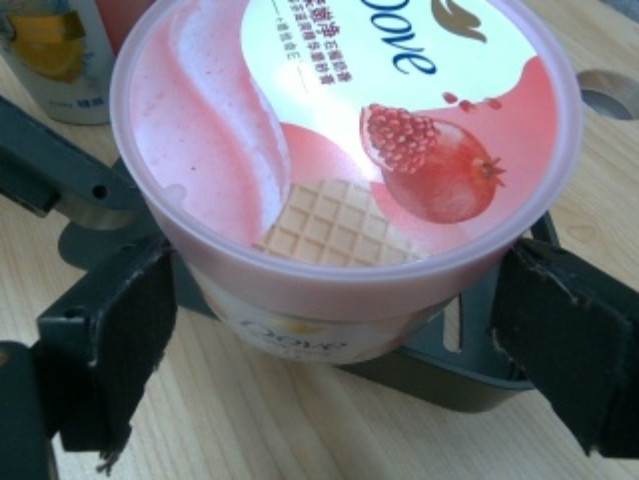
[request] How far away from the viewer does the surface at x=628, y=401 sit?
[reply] Roughly 67 mm.
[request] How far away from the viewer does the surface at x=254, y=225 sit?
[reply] Roughly 64 mm.
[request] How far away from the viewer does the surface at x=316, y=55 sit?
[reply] Roughly 80 mm.
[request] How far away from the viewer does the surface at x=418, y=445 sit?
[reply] Roughly 174 mm.
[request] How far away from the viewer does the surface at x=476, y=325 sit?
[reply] Roughly 199 mm.
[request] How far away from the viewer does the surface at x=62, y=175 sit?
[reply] Roughly 86 mm.
